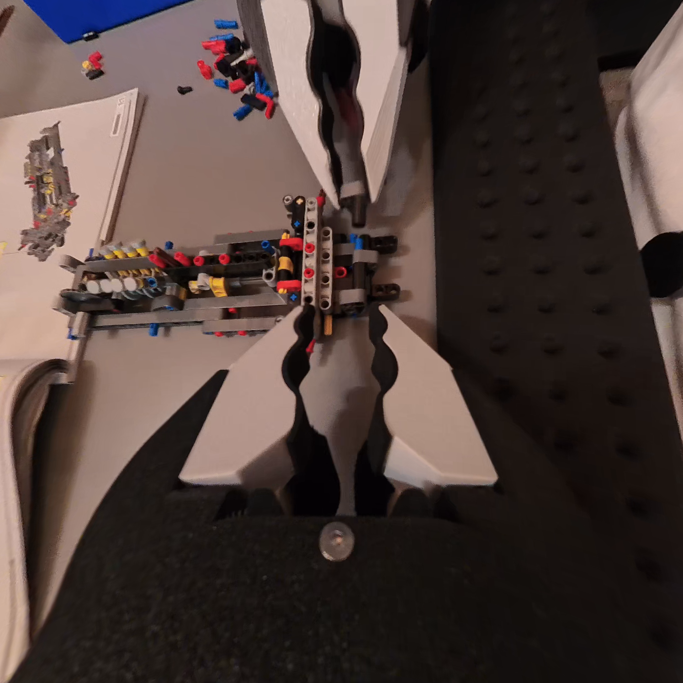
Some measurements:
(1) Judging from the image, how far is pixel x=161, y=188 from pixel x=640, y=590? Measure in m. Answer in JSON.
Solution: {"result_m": 0.369}
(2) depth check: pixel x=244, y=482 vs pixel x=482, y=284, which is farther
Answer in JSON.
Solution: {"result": "pixel x=482, y=284"}
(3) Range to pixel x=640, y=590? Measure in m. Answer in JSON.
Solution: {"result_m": 0.111}
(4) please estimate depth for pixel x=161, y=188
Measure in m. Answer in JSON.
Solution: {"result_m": 0.237}
